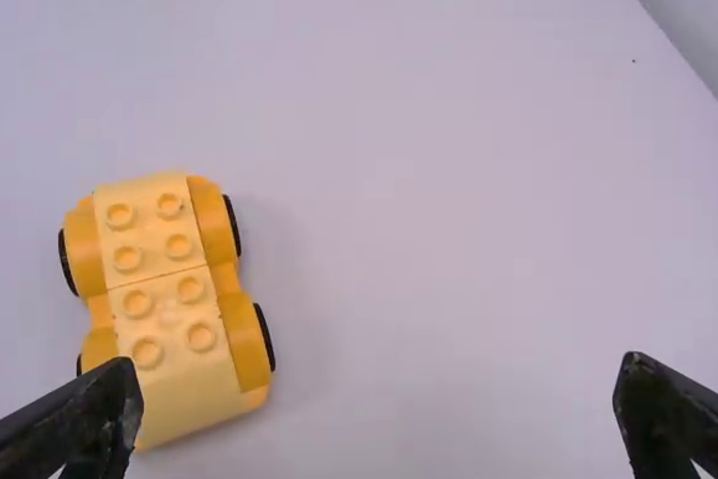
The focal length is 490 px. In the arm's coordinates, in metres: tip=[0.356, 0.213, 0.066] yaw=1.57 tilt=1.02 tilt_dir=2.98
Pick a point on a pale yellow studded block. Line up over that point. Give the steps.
Pale yellow studded block: at (149, 238)
Where the gripper would land: (312, 437)
Offset right in the picture ~ -0.064 m
Offset up in the picture ~ 0.056 m
Picture right, in the arm's axes = (cos(yaw), sin(yaw)) = (cos(1.57), sin(1.57)) = (0.001, 1.000)
Picture up, in the arm's axes = (-sin(yaw), cos(yaw)) = (-1.000, 0.001)
Move = offset right * picture right + offset up * picture up = -0.064 * (0.001, 1.000) + 0.056 * (-1.000, 0.001) = (-0.056, -0.064) m
Goal = tip + move = (0.356, 0.213) + (-0.056, -0.064) = (0.300, 0.149) m
Length of the move = sqrt((-0.056)**2 + (-0.064)**2) = 0.085 m
Lined up already (within 0.02 m)? 0.085 >= 0.02, so no
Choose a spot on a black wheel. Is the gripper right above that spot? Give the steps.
Black wheel: at (259, 315)
Where the gripper would land: (312, 437)
Offset right in the picture ~ -0.024 m
Offset up in the picture ~ 0.037 m
Picture right, in the arm's axes = (cos(yaw), sin(yaw)) = (cos(1.57), sin(1.57)) = (0.001, 1.000)
Picture up, in the arm's axes = (-sin(yaw), cos(yaw)) = (-1.000, 0.001)
Move = offset right * picture right + offset up * picture up = -0.024 * (0.001, 1.000) + 0.037 * (-1.000, 0.001) = (-0.037, -0.024) m
Goal = tip + move = (0.356, 0.213) + (-0.037, -0.024) = (0.319, 0.189) m
Length of the move = sqrt((-0.037)**2 + (-0.024)**2) = 0.044 m
Lined up (within 0.02 m)? 0.044 >= 0.02, so no
